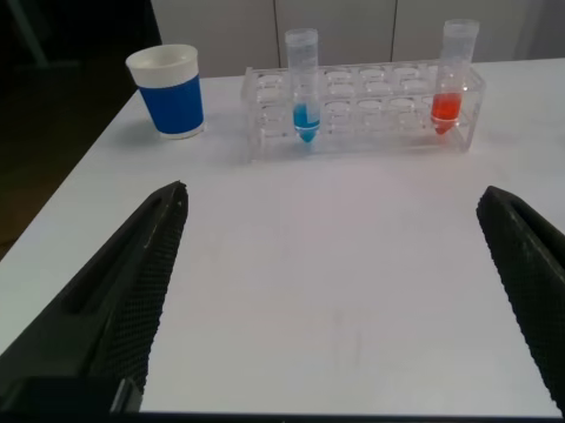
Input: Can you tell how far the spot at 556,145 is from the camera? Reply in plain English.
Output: Around 39.6 centimeters.
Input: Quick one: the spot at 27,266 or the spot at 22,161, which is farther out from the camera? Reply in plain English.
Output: The spot at 22,161 is more distant.
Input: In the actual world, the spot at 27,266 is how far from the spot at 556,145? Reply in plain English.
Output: Roughly 52.8 centimeters in a straight line.
